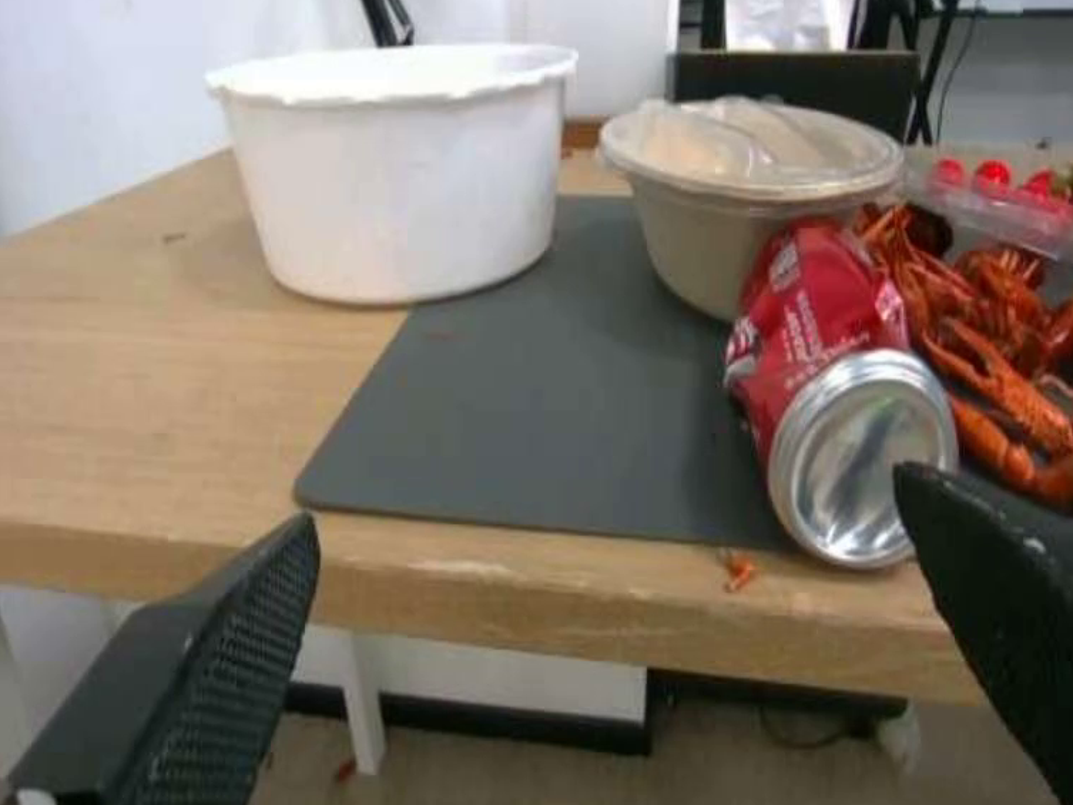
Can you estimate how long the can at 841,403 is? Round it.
~0.13 m

